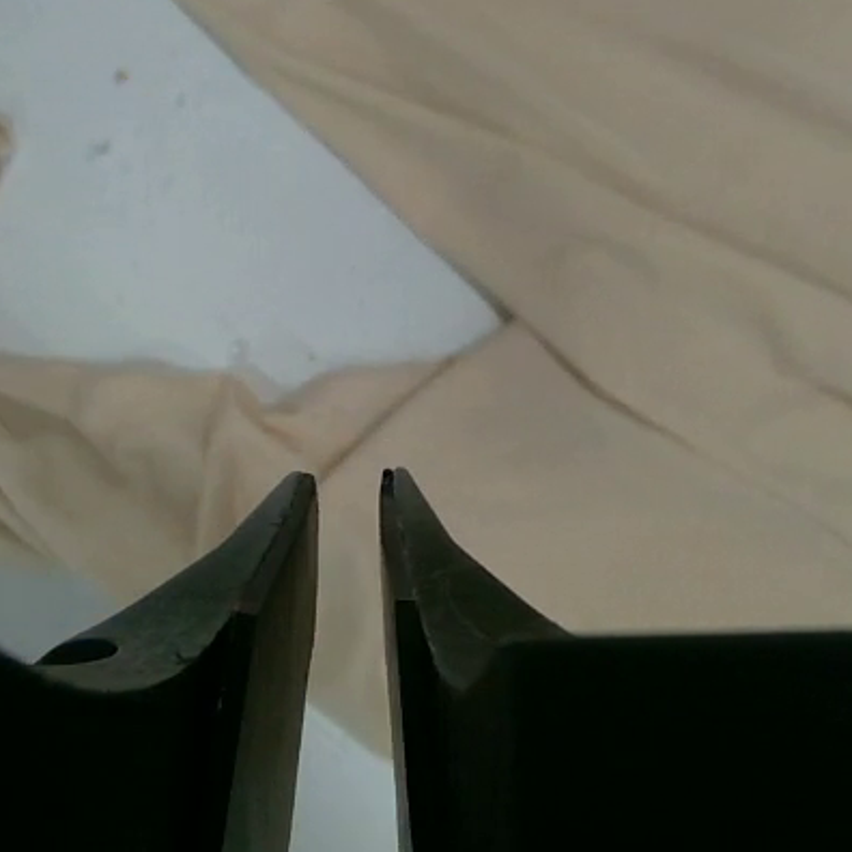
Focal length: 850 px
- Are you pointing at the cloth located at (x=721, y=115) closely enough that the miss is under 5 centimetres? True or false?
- False.
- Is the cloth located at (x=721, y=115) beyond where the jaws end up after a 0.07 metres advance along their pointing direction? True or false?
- True.
